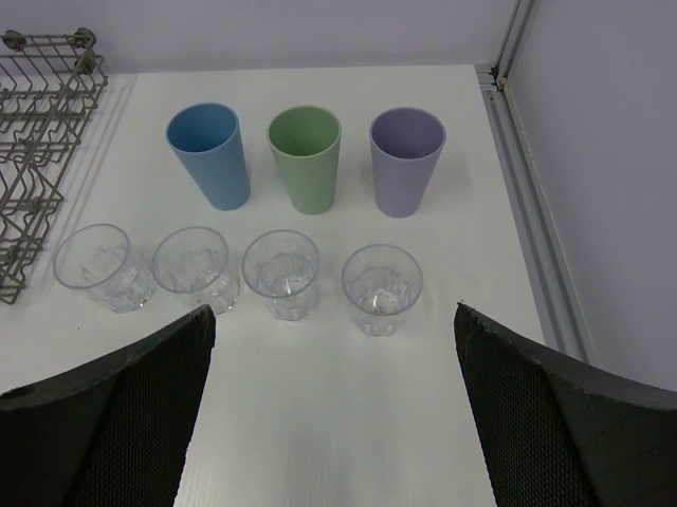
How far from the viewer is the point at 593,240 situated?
1.608 feet

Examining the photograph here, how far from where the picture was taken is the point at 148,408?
0.096m

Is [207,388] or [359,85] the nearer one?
[207,388]

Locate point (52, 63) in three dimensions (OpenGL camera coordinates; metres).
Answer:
(-0.507, 0.339, -0.730)

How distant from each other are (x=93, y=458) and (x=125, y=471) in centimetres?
1.4

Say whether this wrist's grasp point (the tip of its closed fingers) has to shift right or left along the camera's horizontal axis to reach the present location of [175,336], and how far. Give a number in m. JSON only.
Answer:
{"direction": "left", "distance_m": 0.042}

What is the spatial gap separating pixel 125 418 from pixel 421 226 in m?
0.502

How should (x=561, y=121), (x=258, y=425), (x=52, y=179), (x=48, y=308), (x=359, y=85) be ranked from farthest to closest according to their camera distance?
(x=359, y=85), (x=52, y=179), (x=561, y=121), (x=48, y=308), (x=258, y=425)

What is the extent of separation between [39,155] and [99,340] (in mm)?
351

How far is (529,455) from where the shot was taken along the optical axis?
0.089 meters

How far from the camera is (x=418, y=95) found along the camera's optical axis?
0.691 metres

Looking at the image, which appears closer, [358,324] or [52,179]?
[358,324]

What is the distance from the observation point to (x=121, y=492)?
3.32 inches

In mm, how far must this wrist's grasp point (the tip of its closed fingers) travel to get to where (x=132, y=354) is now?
70

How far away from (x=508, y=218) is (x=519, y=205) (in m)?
0.034

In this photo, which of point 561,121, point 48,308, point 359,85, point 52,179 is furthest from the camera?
point 359,85

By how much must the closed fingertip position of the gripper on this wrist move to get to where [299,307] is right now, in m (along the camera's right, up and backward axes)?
(-0.039, -0.039, -0.308)

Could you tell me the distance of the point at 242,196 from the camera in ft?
1.874

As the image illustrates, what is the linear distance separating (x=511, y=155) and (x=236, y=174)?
40.6 cm

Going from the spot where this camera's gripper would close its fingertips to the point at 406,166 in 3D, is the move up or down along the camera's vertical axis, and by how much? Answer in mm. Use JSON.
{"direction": "up", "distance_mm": 117}

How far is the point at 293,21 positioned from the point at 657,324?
657 millimetres

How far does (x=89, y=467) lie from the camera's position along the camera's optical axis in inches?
2.90

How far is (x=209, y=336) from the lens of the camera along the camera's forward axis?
14.2 cm

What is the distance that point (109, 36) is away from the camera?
69.7cm

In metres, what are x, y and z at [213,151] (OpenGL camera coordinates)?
(-0.140, 0.116, -0.468)

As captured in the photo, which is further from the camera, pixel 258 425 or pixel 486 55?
pixel 486 55

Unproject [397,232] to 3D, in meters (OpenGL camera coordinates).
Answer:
(0.081, 0.028, -0.554)
